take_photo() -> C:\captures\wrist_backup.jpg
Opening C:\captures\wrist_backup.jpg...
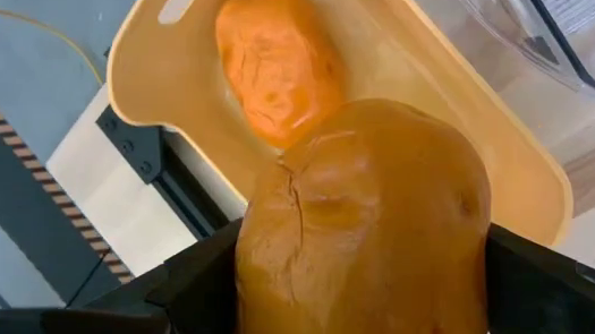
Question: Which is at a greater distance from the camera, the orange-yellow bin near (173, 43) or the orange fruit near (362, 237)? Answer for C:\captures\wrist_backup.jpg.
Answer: the orange-yellow bin

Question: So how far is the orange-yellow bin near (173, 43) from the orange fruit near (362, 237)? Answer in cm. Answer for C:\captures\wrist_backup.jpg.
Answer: approximately 17.7cm

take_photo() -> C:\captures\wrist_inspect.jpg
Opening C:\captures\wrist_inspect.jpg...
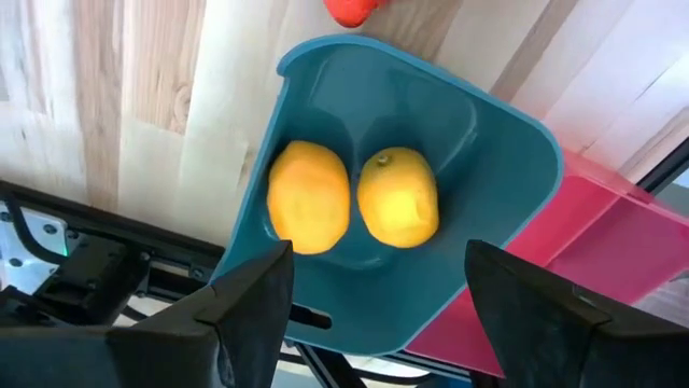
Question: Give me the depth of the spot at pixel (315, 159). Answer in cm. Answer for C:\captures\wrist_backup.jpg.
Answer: approximately 8.1cm

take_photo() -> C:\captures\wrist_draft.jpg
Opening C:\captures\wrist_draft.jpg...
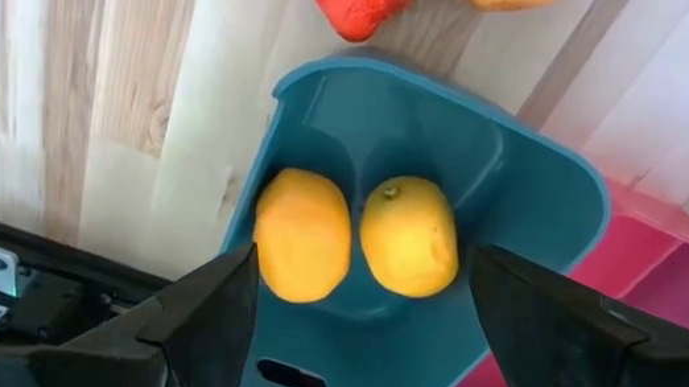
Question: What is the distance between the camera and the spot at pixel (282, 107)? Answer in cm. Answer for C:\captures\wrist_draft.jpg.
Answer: approximately 17.7cm

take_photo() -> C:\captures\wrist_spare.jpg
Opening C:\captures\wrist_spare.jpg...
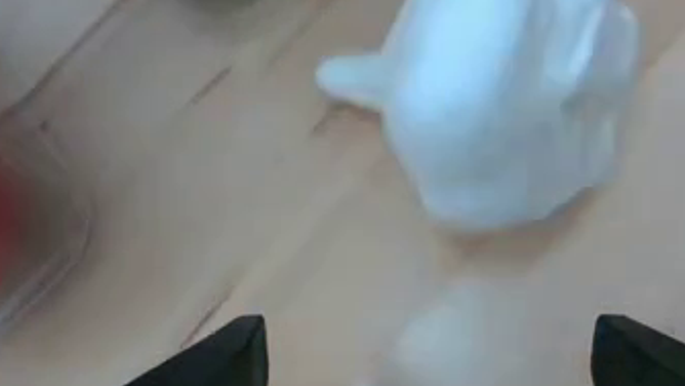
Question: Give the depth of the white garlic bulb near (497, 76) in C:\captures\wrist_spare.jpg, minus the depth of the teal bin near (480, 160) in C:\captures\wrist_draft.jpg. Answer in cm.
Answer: -12.6cm

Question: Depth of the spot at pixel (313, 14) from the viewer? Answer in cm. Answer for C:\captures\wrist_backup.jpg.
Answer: approximately 18.9cm

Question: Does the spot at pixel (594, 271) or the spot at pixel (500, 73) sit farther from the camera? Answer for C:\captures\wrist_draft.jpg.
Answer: the spot at pixel (594, 271)

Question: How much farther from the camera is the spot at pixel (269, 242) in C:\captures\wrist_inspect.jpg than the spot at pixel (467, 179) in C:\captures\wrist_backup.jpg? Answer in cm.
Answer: 19.6cm

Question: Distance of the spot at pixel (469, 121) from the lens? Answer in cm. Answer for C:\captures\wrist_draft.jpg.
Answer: approximately 23.9cm

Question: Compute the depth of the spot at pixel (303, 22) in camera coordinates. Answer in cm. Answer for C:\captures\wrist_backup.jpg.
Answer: approximately 18.1cm

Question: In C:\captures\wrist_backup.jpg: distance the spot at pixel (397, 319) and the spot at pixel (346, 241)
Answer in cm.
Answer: approximately 1.8cm

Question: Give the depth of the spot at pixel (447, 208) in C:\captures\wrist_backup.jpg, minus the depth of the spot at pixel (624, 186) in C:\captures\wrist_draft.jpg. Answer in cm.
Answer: -18.0cm

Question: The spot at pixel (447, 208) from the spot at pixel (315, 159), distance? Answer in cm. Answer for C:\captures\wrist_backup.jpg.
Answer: approximately 3.1cm

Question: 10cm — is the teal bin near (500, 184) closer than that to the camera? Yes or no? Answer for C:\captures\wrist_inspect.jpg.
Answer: no

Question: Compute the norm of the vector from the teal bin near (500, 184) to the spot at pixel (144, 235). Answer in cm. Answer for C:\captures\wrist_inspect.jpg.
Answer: approximately 27.5cm

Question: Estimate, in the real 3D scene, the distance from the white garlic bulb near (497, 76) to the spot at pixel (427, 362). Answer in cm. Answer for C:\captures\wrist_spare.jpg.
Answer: approximately 6.7cm

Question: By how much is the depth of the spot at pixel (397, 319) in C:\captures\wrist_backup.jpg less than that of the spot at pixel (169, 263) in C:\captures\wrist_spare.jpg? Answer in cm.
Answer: 10.5cm

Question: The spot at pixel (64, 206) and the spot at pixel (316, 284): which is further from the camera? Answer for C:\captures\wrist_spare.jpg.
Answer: the spot at pixel (64, 206)

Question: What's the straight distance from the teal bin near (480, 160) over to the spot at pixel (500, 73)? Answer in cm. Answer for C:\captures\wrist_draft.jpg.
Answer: approximately 5.1cm

